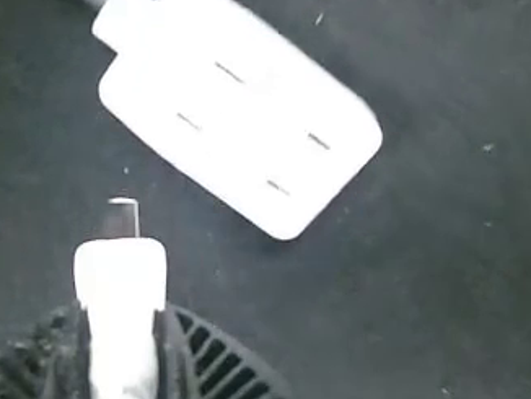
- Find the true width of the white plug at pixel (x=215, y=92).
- About 3.2 centimetres.
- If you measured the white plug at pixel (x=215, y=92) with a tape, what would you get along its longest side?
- About 5.6 centimetres.
